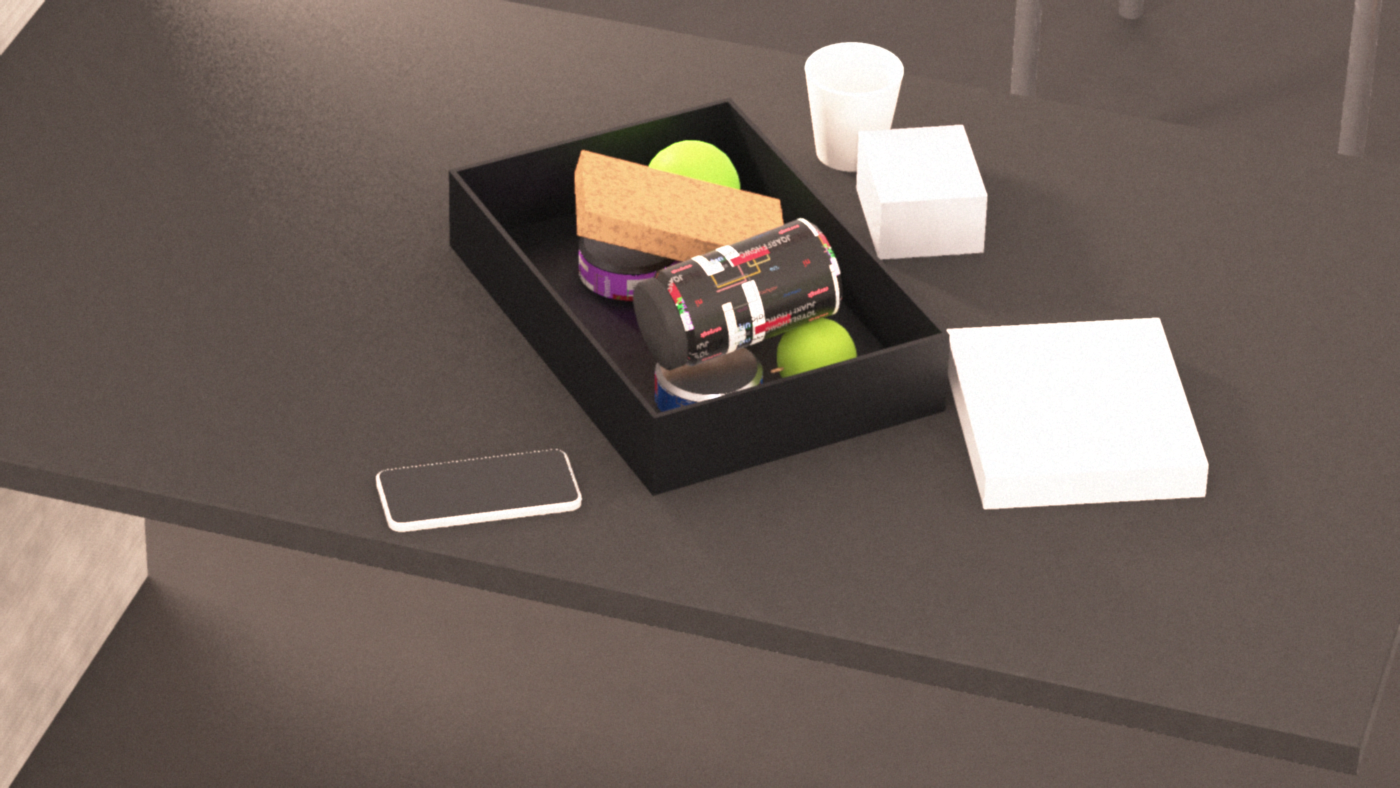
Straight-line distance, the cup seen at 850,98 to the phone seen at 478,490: 1.8 ft.
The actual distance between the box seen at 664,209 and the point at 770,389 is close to 0.7 ft.
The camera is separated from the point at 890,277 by 13.0 ft.
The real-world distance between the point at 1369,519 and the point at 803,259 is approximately 1.6 ft.
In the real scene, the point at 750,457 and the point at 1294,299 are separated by 1.7 ft, point to point.
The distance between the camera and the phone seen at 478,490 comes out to 12.6 ft.
